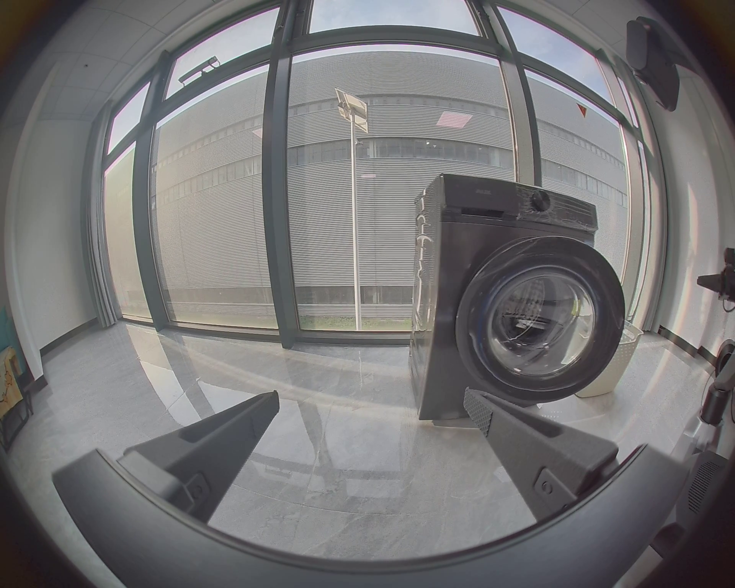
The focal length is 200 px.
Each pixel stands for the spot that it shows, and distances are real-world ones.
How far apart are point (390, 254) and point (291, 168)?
2.546 feet

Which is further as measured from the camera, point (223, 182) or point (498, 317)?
point (223, 182)

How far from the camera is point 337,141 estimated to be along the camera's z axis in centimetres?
94.0

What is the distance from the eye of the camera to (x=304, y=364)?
1.03m

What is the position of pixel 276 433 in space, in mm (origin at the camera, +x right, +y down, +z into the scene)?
(-336, 527, 609)

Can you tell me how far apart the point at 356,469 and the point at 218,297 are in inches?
55.96

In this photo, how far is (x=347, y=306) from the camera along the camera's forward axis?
1225mm

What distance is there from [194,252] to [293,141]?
1.05 m

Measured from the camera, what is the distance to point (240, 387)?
2.717 ft

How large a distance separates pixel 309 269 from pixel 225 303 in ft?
2.42

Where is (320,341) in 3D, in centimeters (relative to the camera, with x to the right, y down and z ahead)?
(-29.8, 31.0, 123.9)

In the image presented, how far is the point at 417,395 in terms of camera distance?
69.8 cm

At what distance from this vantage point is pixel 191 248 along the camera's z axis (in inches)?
45.84

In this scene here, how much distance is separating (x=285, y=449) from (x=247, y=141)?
1595 mm

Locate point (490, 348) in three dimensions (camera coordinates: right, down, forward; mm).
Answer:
(366, 165, 521)

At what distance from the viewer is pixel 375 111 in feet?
2.83

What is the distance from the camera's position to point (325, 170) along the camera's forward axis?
39.15 inches

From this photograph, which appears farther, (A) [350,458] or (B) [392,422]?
(B) [392,422]

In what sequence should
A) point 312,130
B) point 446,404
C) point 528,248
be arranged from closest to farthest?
point 528,248 < point 446,404 < point 312,130

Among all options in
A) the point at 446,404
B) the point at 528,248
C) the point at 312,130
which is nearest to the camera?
the point at 528,248

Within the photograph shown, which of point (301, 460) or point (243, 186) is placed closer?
point (301, 460)

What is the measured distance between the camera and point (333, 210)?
106.4cm

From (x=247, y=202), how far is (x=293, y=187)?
32.0 centimetres
